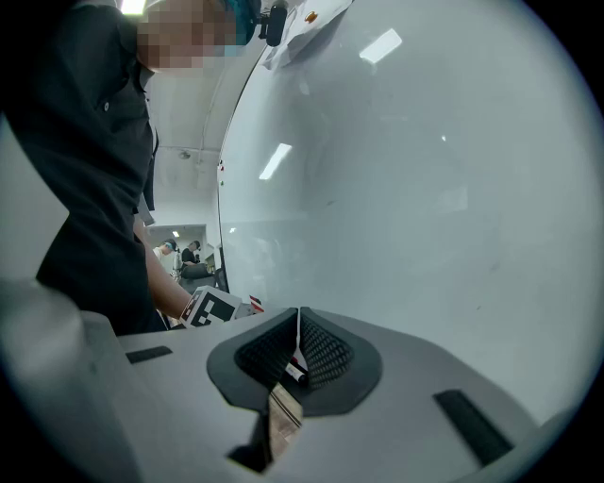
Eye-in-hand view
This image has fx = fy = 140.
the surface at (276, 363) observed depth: 74 millimetres
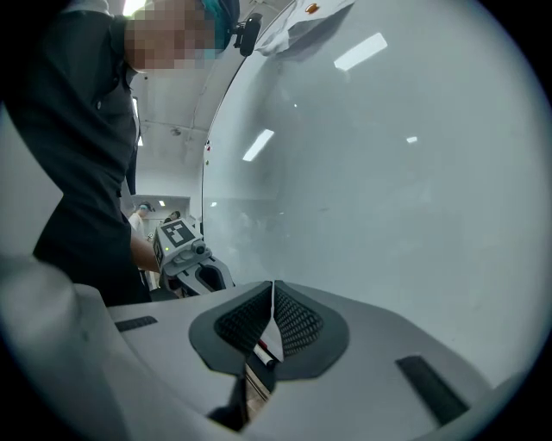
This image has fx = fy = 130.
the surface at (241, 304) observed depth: 66 millimetres
